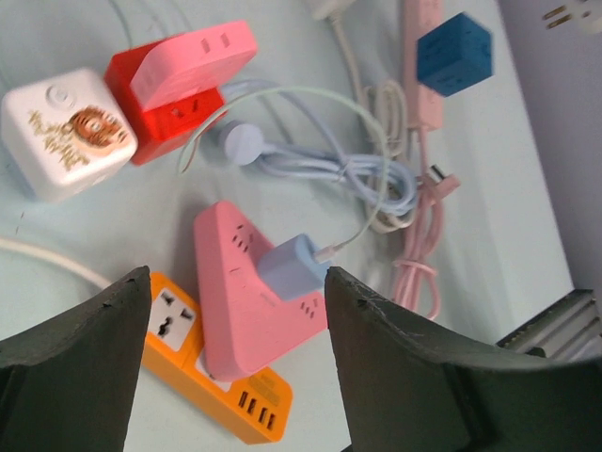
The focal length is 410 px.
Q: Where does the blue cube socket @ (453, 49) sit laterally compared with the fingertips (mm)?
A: 236 to the right
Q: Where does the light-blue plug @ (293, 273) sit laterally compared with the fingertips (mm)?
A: 40 to the right
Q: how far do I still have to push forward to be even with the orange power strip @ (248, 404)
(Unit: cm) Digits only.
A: 1.1
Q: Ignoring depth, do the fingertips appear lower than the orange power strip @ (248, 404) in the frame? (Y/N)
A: N.
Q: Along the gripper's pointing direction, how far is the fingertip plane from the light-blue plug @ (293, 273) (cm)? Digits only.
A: 8.7
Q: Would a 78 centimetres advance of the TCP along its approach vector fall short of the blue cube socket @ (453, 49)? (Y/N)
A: N.
